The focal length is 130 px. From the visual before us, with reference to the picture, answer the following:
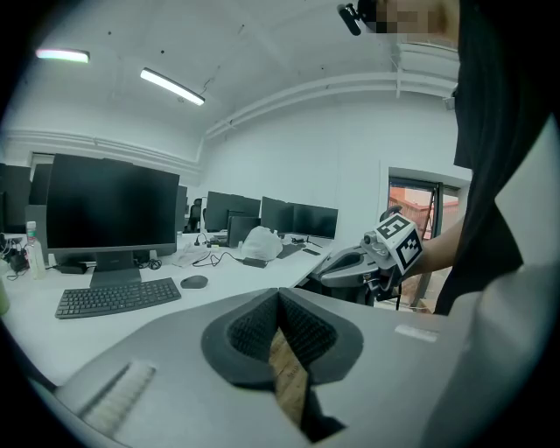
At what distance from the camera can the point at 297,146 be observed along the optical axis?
1.85 m

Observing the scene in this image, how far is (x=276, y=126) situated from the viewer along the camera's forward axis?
207.5 centimetres

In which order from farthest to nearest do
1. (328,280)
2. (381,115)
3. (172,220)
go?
(381,115)
(172,220)
(328,280)

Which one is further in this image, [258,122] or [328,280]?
[258,122]

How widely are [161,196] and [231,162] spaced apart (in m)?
2.58

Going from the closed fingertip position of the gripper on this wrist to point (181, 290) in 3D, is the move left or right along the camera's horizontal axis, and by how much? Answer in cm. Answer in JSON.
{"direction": "left", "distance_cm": 36.8}

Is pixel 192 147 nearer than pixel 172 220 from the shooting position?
No

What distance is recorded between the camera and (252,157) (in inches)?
91.17

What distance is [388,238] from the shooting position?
0.607ft

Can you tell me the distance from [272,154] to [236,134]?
136.5 cm

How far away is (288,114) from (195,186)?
2.84 meters

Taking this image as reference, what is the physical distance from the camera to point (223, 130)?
253.8 cm

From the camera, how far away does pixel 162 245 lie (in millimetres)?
444

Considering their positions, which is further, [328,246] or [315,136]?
[315,136]

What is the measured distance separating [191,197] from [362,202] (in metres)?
3.73

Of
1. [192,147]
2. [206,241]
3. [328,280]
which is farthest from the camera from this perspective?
[192,147]

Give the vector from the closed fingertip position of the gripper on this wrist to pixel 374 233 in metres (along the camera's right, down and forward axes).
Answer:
(0.177, -0.034, 0.116)

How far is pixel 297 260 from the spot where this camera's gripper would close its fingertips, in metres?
0.87

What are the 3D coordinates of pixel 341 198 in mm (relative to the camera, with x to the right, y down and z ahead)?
(748, -305, 1514)

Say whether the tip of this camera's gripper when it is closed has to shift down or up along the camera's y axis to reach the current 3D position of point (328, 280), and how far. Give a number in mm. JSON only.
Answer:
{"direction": "down", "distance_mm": 45}

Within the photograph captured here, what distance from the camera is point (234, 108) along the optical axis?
2.32m

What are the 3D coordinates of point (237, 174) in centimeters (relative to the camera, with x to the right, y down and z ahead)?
(-85.8, -97.6, 249.2)

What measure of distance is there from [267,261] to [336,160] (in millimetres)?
1522

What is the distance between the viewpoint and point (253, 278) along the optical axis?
591 millimetres

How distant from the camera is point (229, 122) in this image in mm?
2329

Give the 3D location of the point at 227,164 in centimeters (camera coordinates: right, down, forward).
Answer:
(-116.9, -132.0, 269.0)

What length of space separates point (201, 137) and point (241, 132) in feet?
3.71
